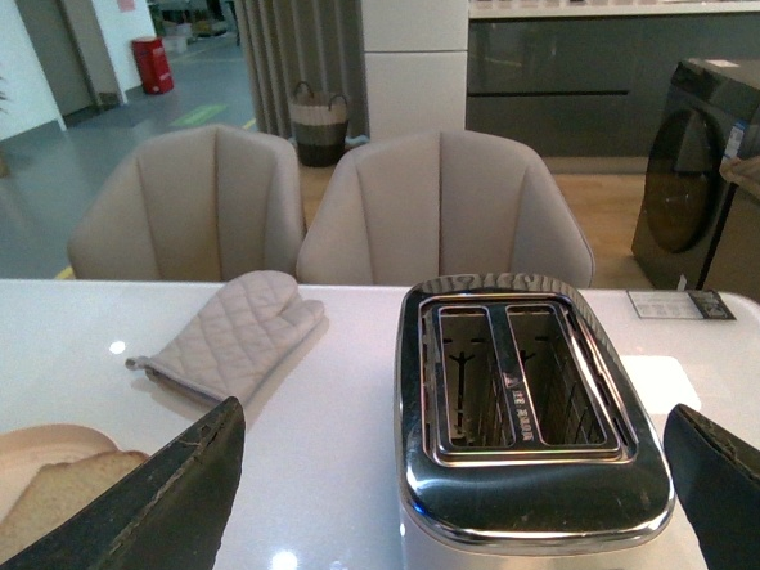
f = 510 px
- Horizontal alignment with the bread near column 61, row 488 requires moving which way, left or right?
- left
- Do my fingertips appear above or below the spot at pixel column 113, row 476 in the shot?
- above
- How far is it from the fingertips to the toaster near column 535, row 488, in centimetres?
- 19 centimetres
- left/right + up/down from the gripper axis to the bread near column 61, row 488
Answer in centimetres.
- left by 29 centimetres; down by 26 centimetres
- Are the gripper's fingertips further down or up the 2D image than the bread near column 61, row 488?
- up
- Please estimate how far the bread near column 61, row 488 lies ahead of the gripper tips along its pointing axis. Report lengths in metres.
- 0.20 metres
